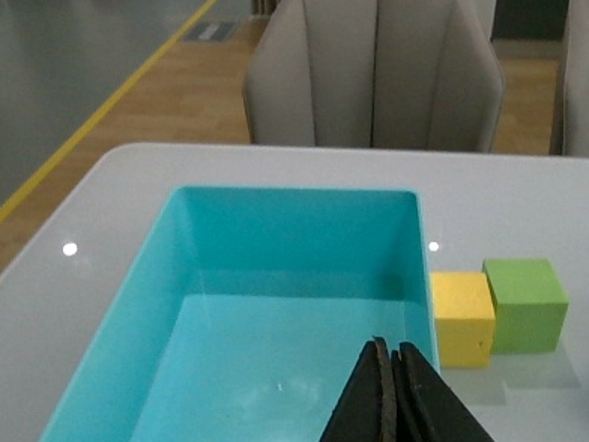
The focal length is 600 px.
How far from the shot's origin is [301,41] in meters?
0.943

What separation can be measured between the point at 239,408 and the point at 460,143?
609mm

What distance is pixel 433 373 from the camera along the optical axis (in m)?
0.086

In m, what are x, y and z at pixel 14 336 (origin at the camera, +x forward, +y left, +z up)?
(0.584, 0.267, -0.110)

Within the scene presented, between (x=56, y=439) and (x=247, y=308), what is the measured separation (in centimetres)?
24.5

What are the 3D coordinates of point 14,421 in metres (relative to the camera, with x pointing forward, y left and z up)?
(0.499, 0.229, -0.165)

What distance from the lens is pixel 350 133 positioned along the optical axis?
3.211 ft

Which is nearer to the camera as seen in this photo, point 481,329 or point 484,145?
point 481,329

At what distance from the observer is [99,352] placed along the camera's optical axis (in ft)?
1.449

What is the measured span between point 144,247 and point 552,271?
0.357m

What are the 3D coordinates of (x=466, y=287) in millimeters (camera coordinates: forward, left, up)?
(506, -148, -57)

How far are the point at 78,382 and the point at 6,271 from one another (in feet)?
1.067

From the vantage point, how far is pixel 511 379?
0.498 metres

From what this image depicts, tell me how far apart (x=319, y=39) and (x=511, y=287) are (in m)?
0.580

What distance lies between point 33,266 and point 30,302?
6.6cm

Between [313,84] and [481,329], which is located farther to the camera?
[313,84]

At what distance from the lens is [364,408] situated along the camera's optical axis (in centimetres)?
7.8

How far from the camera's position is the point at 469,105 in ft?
3.016

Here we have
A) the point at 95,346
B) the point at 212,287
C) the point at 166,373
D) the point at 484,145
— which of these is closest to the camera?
the point at 95,346

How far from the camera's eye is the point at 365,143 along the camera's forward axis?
985 mm

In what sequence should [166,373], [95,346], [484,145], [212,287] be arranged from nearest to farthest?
[95,346] < [166,373] < [212,287] < [484,145]

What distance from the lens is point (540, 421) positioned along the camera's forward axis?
462mm

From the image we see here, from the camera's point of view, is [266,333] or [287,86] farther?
[287,86]
